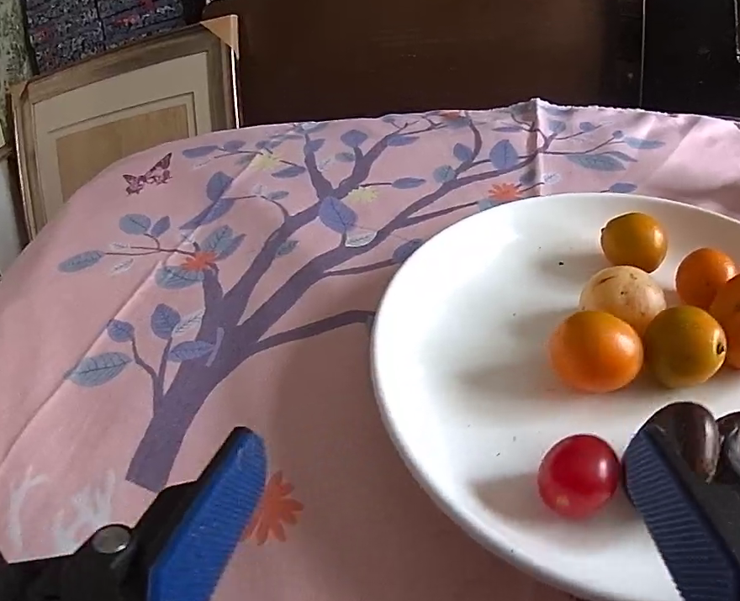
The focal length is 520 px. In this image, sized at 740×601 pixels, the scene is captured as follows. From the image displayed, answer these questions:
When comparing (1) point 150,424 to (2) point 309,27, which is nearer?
(1) point 150,424

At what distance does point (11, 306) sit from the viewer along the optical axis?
32.3 centimetres

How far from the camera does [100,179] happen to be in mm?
508

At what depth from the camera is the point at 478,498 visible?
171 millimetres

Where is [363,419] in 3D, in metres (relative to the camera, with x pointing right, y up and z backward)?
(-0.003, -0.052, -0.223)

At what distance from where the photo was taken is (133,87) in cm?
101.7

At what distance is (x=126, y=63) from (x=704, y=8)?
1.25 metres

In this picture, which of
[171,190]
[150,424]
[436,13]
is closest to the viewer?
[150,424]

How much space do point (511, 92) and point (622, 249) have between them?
0.87m

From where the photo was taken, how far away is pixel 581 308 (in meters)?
0.23

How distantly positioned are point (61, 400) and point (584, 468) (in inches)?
10.29

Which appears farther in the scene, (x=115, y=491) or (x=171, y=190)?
(x=171, y=190)

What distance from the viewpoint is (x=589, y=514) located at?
0.503 feet

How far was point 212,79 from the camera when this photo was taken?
1000mm

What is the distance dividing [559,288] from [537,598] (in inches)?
6.76

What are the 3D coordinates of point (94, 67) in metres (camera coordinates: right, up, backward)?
(-0.670, 0.537, -1.011)

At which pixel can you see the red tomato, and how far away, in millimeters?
(578,476), 152 millimeters

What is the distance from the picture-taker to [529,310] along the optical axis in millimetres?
260
